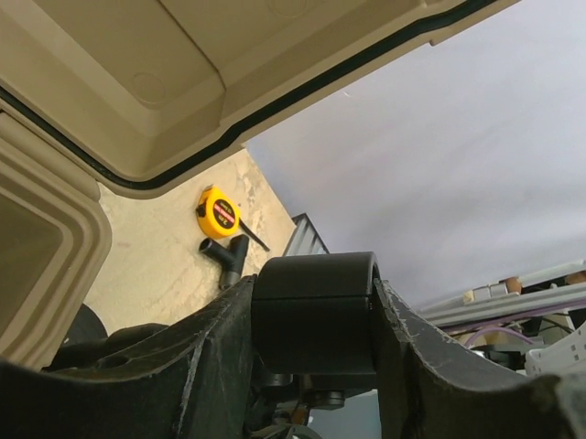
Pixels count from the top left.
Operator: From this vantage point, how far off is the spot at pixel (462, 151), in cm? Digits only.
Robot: 58.1
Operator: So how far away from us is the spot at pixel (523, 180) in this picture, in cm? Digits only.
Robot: 58.5
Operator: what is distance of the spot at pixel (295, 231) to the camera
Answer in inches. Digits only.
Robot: 27.0
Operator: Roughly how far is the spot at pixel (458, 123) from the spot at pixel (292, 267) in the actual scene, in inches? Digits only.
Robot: 20.3
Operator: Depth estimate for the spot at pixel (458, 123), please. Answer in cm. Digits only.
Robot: 55.9
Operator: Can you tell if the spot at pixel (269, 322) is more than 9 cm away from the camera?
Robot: Yes.
